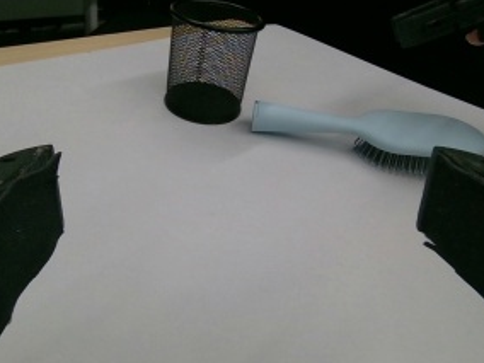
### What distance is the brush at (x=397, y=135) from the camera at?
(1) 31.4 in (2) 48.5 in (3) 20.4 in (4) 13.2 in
(4) 13.2 in

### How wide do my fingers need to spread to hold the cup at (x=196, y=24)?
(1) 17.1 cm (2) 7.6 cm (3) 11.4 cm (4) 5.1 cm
(2) 7.6 cm

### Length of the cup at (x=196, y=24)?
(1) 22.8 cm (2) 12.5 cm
(2) 12.5 cm

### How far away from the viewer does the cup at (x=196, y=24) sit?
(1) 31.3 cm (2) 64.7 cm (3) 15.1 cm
(1) 31.3 cm

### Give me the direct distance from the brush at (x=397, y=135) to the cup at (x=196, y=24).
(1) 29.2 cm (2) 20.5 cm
(2) 20.5 cm

